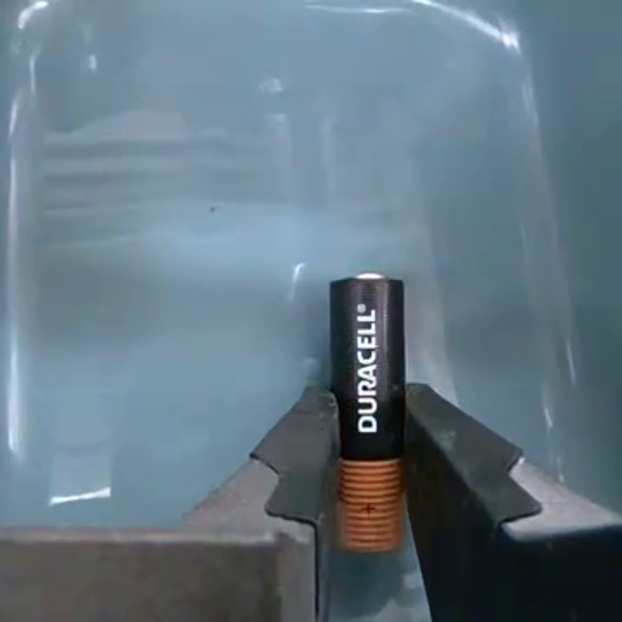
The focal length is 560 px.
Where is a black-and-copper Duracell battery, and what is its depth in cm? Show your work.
Position in the image: (367, 296)
Edges: (366, 275), (371, 551)
Size in the image = sqrt((371 - 366)**2 + (551 - 275)**2) = 276 px
True size ~ 4.7 cm
Distance from the camera = focal length * true size / size in the image = 560 * 4.7 / 276 = 9.5 cm
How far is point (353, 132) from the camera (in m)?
0.125
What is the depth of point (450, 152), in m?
0.125
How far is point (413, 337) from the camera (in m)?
0.119
